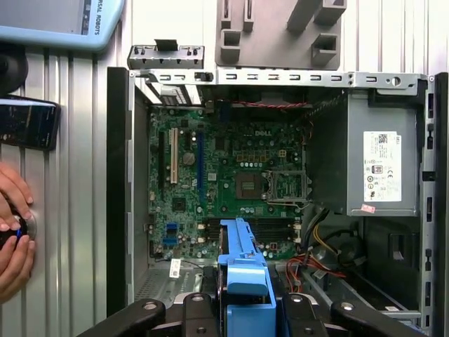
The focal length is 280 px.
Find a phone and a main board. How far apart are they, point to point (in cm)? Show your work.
Phone: at (29, 121), depth ≈ 44.4 cm
Main board: at (233, 163), depth ≈ 44.4 cm
Offset in the image plane ≈ 33.7 cm
Depth offset = 44.4 - 44.4 = 0.0 cm
Straight-line distance = √(offset in the image plane² + depth offset²) = √(33.7² + 0.0²) = 33.7 cm
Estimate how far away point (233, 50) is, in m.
0.42
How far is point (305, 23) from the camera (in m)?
0.43
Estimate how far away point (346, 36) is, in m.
0.47
